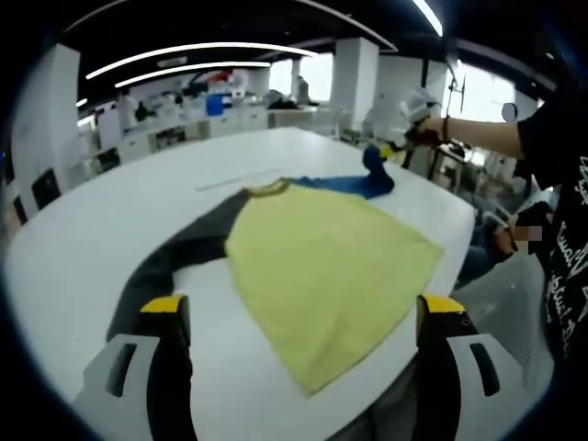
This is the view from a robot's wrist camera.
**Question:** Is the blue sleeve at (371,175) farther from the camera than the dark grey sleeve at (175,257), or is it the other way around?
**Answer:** blue sleeve

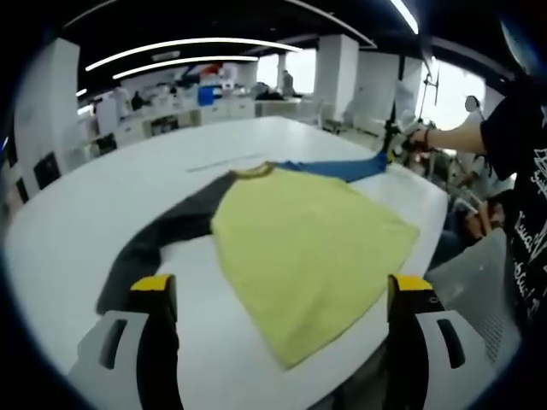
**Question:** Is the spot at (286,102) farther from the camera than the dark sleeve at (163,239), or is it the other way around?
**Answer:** spot at (286,102)

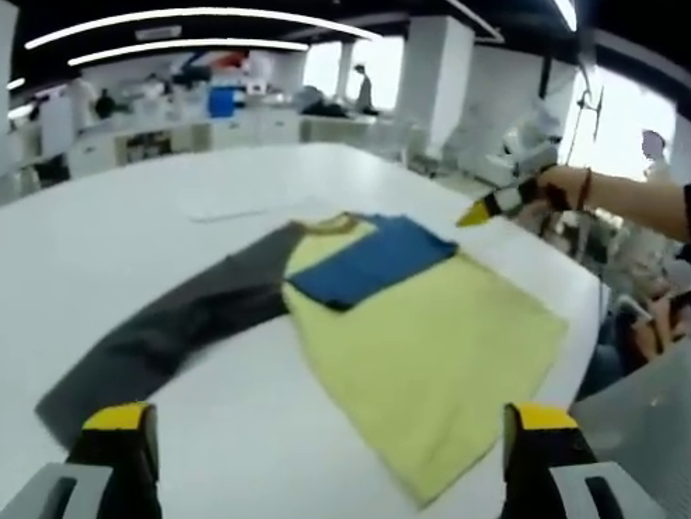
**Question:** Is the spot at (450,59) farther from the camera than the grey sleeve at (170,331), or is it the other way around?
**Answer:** spot at (450,59)

